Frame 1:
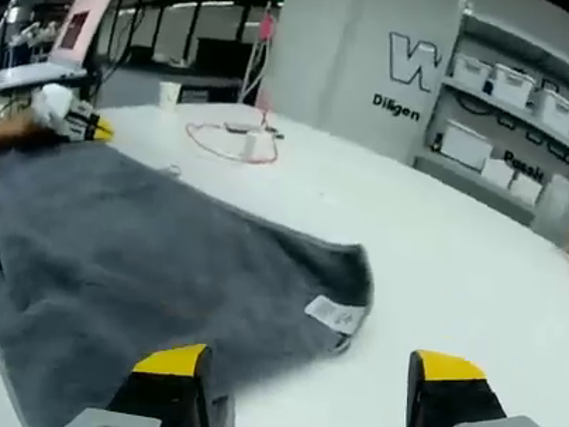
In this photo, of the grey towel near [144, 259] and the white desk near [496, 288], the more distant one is the white desk.
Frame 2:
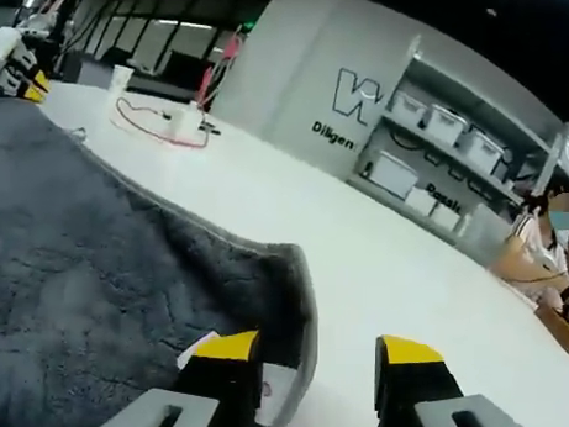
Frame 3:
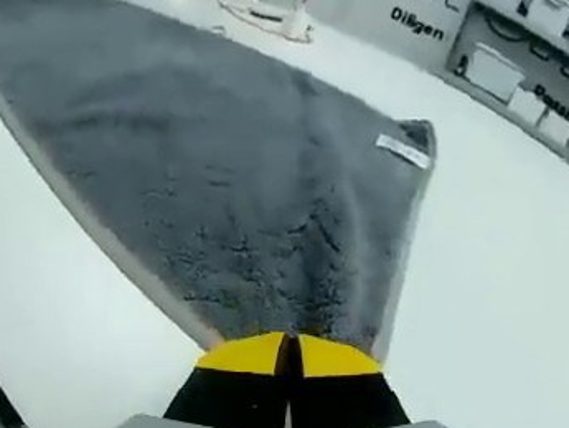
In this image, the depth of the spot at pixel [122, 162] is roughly 0.17 m.
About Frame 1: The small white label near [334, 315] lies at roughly 0.26 m from the camera.
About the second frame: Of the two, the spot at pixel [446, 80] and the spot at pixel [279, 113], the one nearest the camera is the spot at pixel [446, 80].
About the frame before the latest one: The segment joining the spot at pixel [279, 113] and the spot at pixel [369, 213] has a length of 2.22 m.
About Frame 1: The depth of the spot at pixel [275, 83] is 2.73 m.
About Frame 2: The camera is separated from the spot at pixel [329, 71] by 2.35 m.
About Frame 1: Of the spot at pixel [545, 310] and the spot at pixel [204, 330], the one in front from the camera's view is the spot at pixel [204, 330].
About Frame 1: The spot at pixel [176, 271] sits 0.26 m from the camera.
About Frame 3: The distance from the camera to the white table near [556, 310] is 0.20 m.
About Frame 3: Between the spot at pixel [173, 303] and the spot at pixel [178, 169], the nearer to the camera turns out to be the spot at pixel [173, 303].
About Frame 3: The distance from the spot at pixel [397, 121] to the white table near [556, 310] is 0.26 m.
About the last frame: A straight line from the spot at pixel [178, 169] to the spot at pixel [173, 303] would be 0.08 m long.
